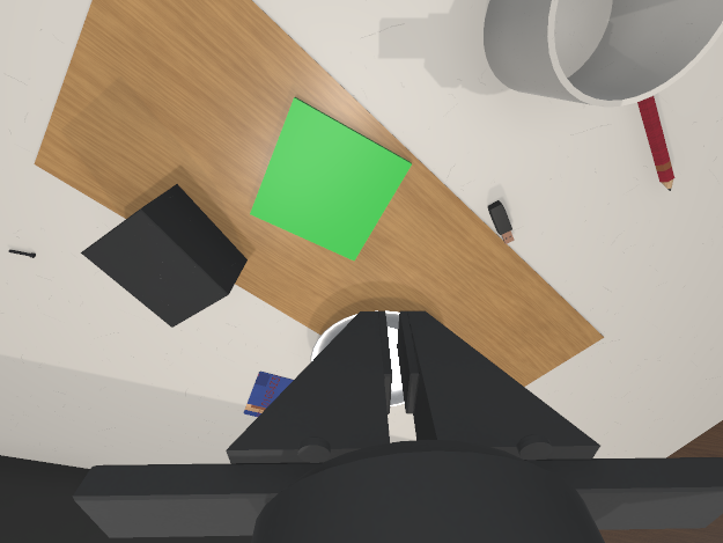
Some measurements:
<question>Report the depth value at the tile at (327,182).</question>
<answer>27.3 cm</answer>
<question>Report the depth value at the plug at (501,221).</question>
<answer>29.0 cm</answer>
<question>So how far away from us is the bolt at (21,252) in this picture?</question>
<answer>30.8 cm</answer>
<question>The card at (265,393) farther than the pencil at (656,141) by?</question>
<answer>16.0 cm</answer>
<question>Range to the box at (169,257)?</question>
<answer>24.9 cm</answer>
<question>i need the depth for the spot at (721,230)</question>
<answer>31.1 cm</answer>
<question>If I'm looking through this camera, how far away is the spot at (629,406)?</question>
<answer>44.7 cm</answer>
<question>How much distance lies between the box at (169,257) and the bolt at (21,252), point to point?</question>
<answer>17.7 cm</answer>
